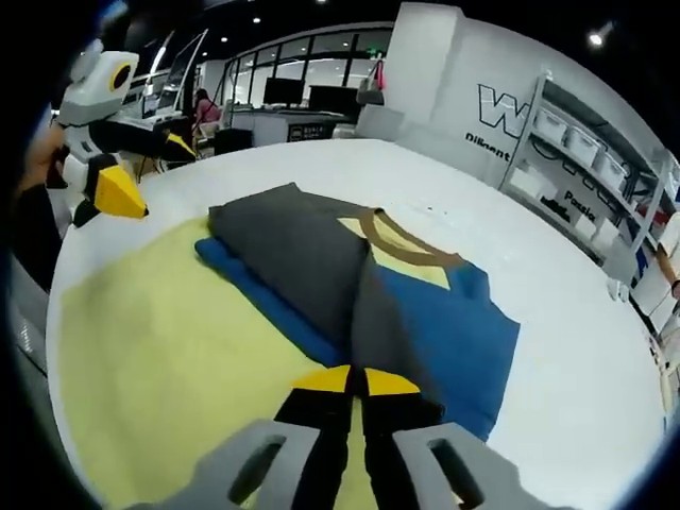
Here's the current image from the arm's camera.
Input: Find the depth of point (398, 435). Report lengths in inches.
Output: 2.1 in
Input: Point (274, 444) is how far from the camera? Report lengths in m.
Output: 0.048 m
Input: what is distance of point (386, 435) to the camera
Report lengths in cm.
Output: 5.7 cm
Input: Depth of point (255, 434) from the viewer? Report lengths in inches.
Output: 1.9 in
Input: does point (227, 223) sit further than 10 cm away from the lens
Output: yep
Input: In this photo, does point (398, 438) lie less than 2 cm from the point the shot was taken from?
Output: nope
